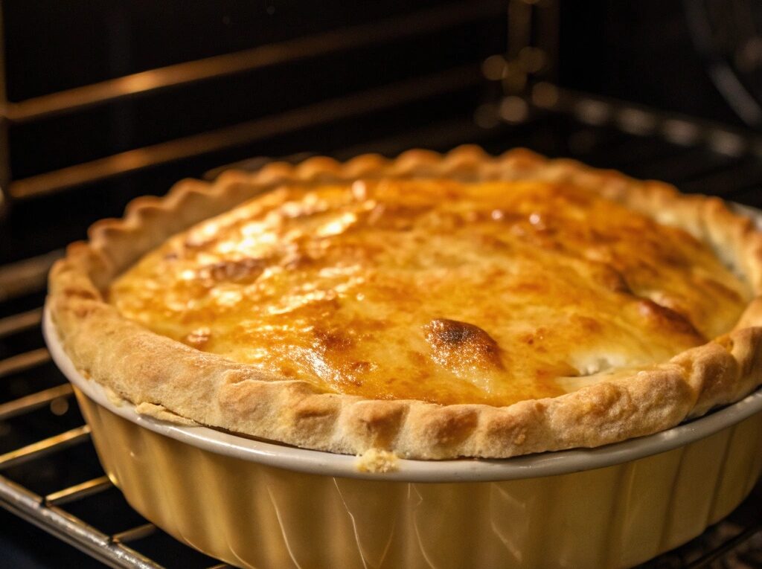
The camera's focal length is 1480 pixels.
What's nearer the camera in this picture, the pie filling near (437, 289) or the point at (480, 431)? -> the point at (480, 431)
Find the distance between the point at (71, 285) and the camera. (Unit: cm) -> roughly 50.6 centimetres
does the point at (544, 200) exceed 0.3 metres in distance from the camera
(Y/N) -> Y
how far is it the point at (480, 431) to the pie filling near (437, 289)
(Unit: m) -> roughly 0.093 metres
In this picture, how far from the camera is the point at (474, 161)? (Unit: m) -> roughly 0.617 metres
